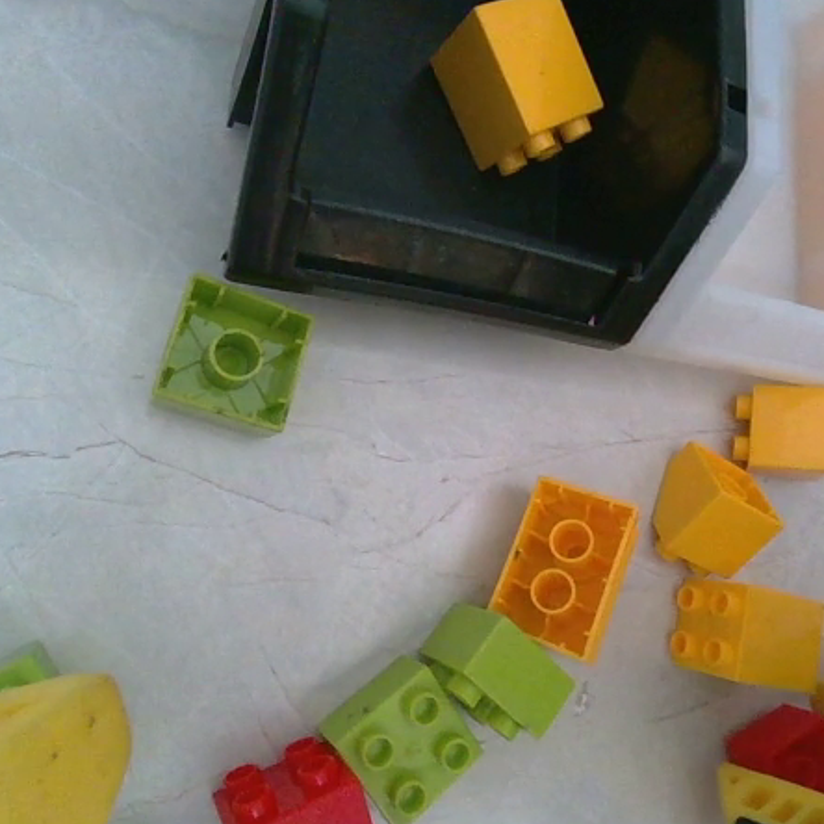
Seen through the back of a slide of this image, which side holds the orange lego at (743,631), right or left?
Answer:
left
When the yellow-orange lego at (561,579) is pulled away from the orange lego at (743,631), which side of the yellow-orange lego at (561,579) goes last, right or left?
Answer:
right
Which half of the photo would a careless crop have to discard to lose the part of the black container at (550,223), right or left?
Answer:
right
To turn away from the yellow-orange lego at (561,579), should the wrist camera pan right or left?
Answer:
left
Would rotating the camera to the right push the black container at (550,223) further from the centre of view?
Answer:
no
